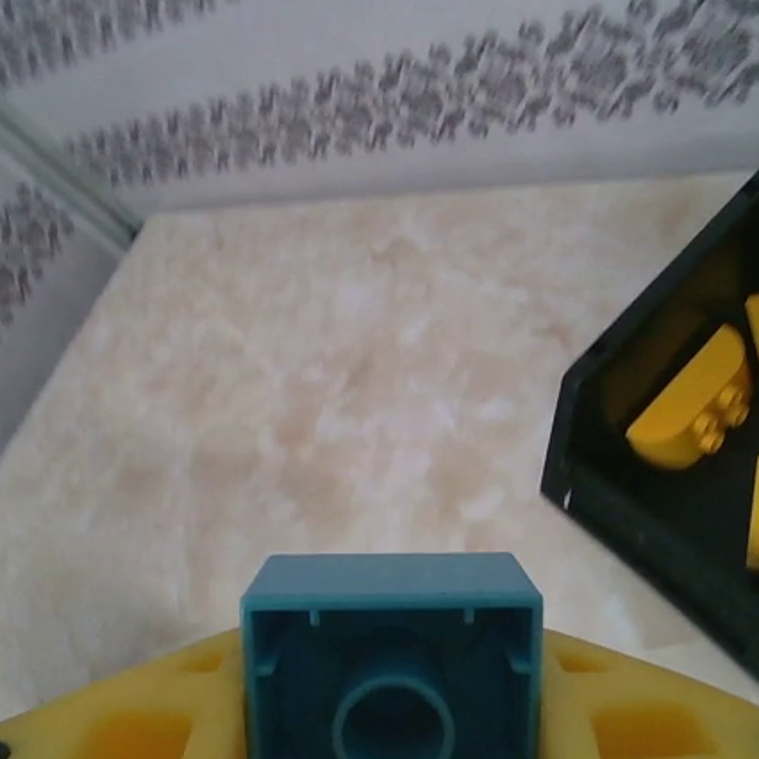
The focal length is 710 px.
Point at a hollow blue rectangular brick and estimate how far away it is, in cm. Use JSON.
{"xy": [393, 667], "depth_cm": 7.4}
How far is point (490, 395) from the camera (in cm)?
39.8
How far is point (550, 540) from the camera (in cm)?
33.6
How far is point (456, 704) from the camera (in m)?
0.079
